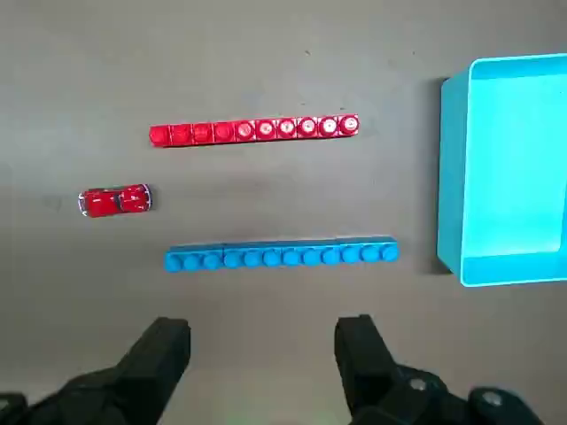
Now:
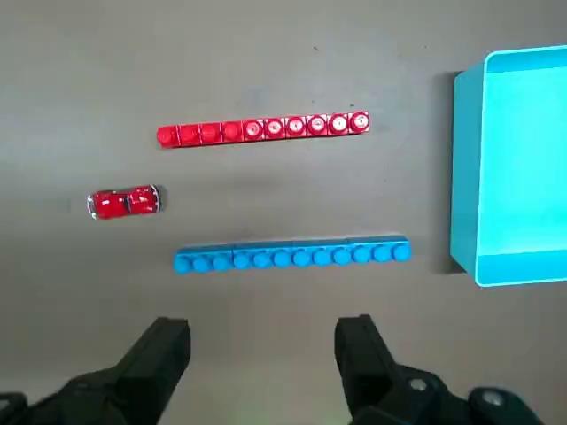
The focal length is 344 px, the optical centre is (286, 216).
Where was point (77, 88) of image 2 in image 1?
[70, 87]
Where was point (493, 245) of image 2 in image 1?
[478, 247]
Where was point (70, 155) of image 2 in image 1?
[61, 153]
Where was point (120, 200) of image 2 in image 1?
[112, 198]
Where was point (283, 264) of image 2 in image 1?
[273, 263]
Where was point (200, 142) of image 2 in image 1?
[192, 142]
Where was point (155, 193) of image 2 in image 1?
[147, 192]
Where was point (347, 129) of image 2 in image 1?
[337, 132]
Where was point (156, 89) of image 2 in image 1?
[149, 89]
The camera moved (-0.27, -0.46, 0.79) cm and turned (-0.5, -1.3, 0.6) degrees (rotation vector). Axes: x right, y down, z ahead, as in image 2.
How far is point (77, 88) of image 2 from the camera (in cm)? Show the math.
Match in image 1: (70, 87)
Lens distortion: small
Without the rotation = (70, 87) rotated by (0.5, 1.3, -0.6) degrees = (79, 88)
Parallax in x = 79 - 77 = 2 px, too small to triangulate
Depth by eye ~ 53.3 cm
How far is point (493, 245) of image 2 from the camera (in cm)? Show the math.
Match in image 1: (478, 247)
Lens distortion: small
Without the rotation = (478, 247) rotated by (0.5, 1.3, -0.6) degrees = (489, 242)
Parallax in x = 489 - 493 = -4 px, too small to triangulate
Depth by eye ~ 57.9 cm
